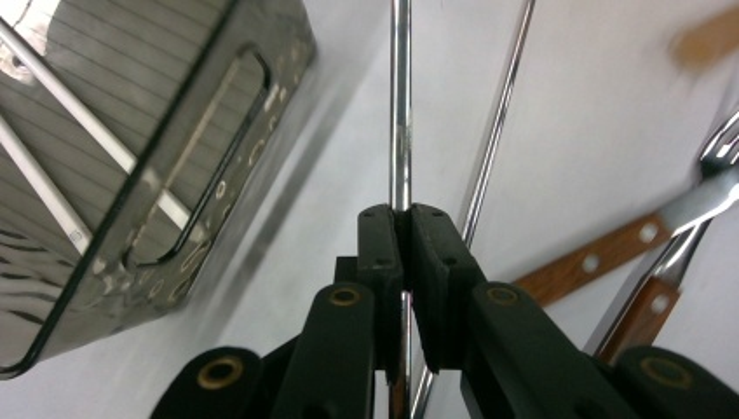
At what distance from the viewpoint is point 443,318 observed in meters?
0.074

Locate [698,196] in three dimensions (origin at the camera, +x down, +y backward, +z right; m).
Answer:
(-0.006, -0.164, 0.143)

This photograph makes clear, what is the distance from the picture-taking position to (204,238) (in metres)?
0.163

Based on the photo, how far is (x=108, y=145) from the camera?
0.176m

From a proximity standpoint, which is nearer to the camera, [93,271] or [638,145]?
[93,271]

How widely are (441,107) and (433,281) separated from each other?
11.9 cm

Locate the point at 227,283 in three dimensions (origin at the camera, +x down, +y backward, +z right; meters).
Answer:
(0.034, -0.176, -0.066)

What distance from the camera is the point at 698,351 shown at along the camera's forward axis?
164 millimetres

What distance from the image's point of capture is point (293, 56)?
0.516 ft

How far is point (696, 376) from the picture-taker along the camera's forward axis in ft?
0.168

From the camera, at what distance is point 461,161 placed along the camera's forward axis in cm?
17.5

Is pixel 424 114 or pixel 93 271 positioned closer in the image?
pixel 93 271

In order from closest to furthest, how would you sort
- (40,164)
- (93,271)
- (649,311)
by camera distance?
(93,271)
(649,311)
(40,164)

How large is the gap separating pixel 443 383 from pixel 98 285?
0.452 feet

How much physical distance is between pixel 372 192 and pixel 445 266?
0.343 feet

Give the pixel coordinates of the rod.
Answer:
(401, 105)

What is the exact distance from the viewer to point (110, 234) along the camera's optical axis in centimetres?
10.5

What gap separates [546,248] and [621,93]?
80 mm
